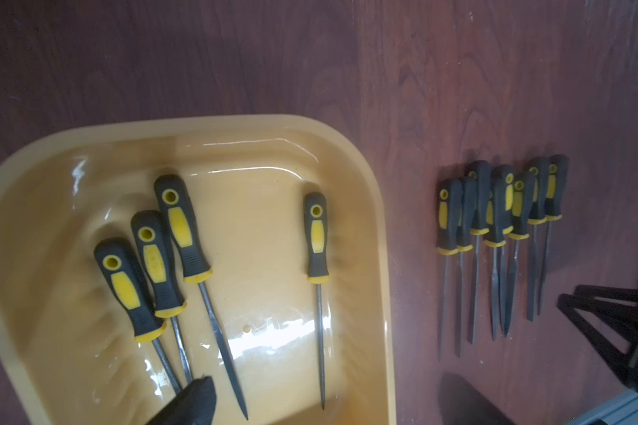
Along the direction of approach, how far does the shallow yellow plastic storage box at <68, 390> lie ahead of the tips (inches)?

about 0.5 in

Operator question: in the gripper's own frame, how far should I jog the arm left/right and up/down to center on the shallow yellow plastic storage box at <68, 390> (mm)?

119 mm to the left, then 23 mm down

